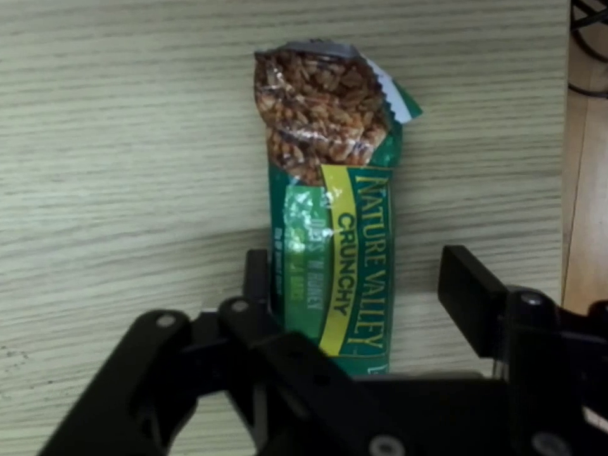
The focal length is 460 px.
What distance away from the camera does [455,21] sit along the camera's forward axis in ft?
0.53

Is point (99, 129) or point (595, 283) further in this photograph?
point (595, 283)

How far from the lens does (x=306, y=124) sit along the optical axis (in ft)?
0.48

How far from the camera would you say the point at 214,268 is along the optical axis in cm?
17.1

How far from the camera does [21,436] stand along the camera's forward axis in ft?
0.58

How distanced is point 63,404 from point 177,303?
0.06 m

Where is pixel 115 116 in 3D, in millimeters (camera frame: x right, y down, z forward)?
(-65, -39, 156)

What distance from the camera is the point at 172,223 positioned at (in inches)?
6.54

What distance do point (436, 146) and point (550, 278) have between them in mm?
70

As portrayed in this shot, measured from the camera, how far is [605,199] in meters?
0.96

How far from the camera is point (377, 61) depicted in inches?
6.36

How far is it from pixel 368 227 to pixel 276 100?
5.0 centimetres

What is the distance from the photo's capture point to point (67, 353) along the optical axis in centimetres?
17.2

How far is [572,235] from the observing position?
3.196 ft

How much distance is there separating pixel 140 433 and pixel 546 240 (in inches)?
6.39

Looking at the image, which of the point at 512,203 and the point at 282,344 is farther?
the point at 512,203

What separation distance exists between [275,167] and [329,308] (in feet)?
0.16

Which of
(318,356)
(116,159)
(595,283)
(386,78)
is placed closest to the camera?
(318,356)

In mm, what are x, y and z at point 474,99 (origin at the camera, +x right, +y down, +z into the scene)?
(60, -46, 168)

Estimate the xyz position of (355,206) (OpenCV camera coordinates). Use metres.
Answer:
(0.016, -0.007, 0.146)

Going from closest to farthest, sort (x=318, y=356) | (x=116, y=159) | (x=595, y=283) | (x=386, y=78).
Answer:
(x=318, y=356) < (x=386, y=78) < (x=116, y=159) < (x=595, y=283)

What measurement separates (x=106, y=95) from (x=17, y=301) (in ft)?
0.28

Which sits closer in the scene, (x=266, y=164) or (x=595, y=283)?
(x=266, y=164)
